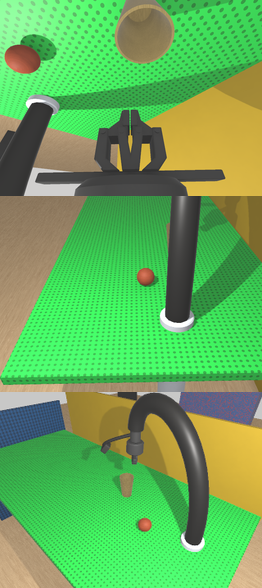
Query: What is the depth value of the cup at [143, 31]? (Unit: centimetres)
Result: 22.0
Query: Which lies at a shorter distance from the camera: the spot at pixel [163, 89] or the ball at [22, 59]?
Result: ball at [22, 59]
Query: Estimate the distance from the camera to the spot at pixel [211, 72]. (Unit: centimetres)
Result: 34.1
